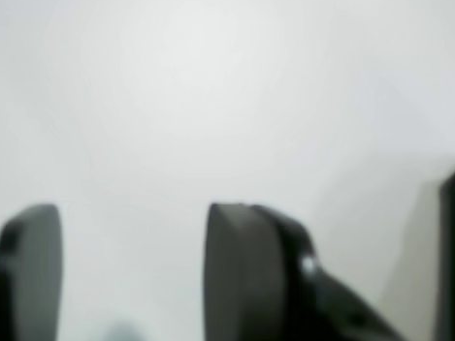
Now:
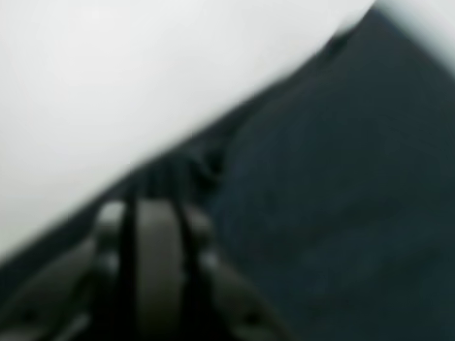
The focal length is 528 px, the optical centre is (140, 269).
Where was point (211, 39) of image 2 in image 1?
[401, 85]
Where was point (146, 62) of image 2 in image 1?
[328, 125]
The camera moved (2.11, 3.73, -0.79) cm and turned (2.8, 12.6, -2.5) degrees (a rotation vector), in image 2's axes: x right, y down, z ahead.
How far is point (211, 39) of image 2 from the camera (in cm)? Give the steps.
Match in image 1: (401, 85)
Lens distortion: small
Corrected for the turn = (401, 85) rotated by (-2.8, -12.6, 2.5) degrees = (272, 135)
Parallax in y = 135 - 39 = 96 px
Pixels from centre = 135 - 269 = -134 px
Depth = (focal length · move down - pixels from centre · move ahead) / parallax = (528 · 3.73 - (-134) · (-0.79)) / 96 = (1969.44 - 105.86) / 96 = 1863.58 / 96 = 19.4 cm
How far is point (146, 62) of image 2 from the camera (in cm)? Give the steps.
Match in image 1: (328, 125)
Lens distortion: small
Corrected for the turn = (328, 125) rotated by (-2.8, -12.6, 2.5) degrees = (209, 164)
Parallax in y = 164 - 62 = 102 px
Pixels from centre = 164 - 269 = -105 px
Depth = (focal length · move down - pixels from centre · move ahead) / parallax = (528 · 3.73 - (-105) · (-0.79)) / 102 = (1969.44 - 82.95) / 102 = 1886.49 / 102 = 18.5 cm
